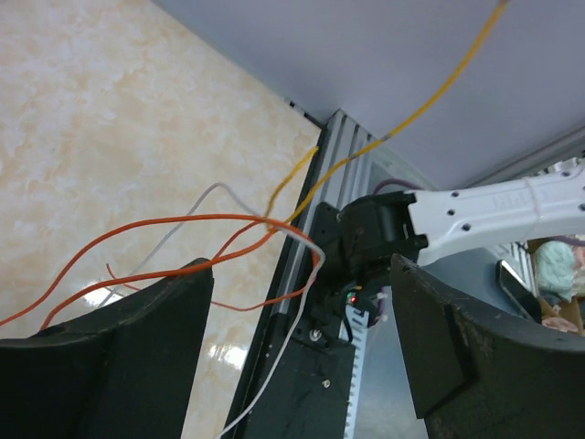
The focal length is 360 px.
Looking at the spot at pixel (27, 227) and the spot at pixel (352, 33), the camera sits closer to the spot at pixel (27, 227).
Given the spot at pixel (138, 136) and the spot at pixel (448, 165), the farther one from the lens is the spot at pixel (448, 165).
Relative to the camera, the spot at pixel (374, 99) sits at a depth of 23.9 in.
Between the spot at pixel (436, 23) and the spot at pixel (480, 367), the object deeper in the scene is the spot at pixel (436, 23).
